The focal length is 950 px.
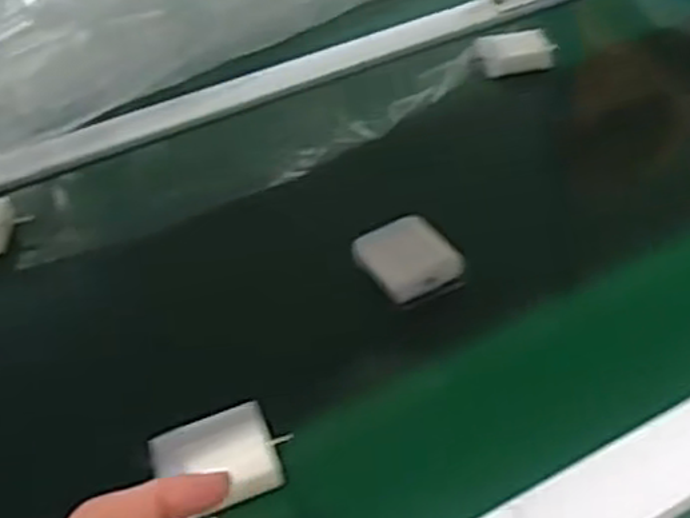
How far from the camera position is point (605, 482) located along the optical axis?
39.9cm

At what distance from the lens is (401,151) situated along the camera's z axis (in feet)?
2.752

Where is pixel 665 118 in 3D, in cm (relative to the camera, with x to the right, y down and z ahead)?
(45.4, -20.0, 129.4)

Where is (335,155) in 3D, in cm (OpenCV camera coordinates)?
(-0.6, -9.1, 82.3)

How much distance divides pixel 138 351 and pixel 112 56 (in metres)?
0.208

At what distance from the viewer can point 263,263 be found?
2.477 ft

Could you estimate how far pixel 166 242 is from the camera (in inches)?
27.94

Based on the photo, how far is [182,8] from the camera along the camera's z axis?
2.324 ft

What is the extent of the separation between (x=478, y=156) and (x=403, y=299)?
0.373m

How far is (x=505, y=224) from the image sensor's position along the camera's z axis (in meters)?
0.830

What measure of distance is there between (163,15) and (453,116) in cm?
28.4

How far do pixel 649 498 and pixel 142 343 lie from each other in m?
0.400

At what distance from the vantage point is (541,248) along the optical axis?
0.835 m

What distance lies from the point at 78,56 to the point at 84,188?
0.115 metres

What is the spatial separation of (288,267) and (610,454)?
0.399 meters

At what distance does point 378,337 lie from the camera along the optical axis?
2.609ft

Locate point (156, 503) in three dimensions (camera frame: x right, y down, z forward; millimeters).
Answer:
(-62, 83, 340)

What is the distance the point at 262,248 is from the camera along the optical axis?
0.757 meters
